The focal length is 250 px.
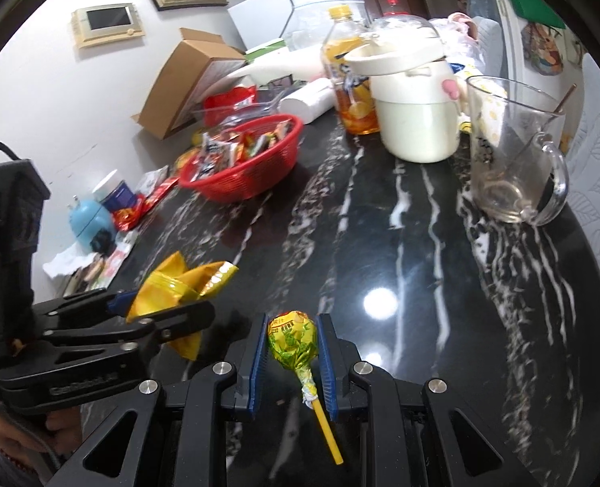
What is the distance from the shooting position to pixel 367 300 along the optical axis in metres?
0.165

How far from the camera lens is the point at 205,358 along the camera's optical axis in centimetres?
16.9

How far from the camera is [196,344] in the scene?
14.0 cm

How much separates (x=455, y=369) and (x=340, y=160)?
264mm

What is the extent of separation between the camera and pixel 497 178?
14.1cm

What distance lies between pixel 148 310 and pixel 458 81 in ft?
1.093

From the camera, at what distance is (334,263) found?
196 mm

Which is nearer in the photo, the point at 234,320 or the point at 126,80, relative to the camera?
the point at 234,320

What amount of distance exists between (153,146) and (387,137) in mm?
601

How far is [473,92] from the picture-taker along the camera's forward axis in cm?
11.6

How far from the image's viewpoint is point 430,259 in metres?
0.168

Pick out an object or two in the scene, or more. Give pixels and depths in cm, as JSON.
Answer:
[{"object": "lollipop", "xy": [294, 339], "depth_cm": 10.1}]

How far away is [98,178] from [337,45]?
0.541 meters

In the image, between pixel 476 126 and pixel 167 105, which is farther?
pixel 167 105

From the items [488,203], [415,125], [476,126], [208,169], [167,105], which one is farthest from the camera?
[167,105]

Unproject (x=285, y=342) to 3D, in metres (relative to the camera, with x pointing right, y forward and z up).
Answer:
(-0.006, 0.100, -0.043)

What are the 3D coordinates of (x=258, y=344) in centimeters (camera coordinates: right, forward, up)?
(-1.6, 9.2, -4.0)

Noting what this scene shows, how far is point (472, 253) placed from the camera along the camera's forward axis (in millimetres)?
157
